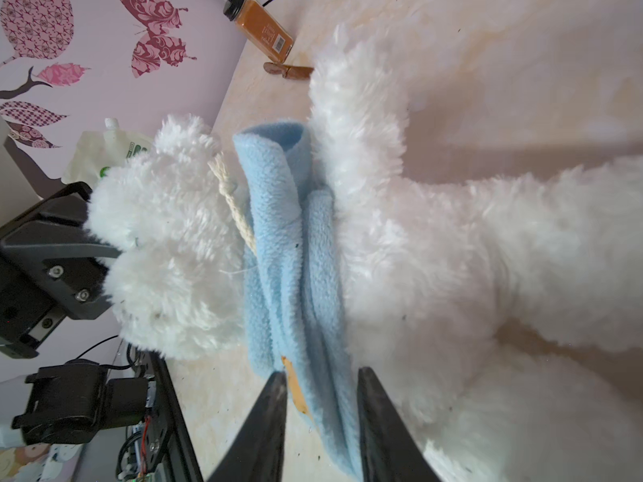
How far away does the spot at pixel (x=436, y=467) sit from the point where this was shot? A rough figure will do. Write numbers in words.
Twelve centimetres
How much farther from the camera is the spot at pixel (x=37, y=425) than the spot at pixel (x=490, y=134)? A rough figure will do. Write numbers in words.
Fourteen centimetres
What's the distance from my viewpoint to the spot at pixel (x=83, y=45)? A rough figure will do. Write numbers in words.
Fifty-one centimetres
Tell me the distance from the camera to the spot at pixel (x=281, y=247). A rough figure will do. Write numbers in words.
Eleven centimetres
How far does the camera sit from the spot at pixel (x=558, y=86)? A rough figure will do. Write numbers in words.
Sixteen centimetres
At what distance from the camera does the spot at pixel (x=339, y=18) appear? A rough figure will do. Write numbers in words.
Thirty-six centimetres
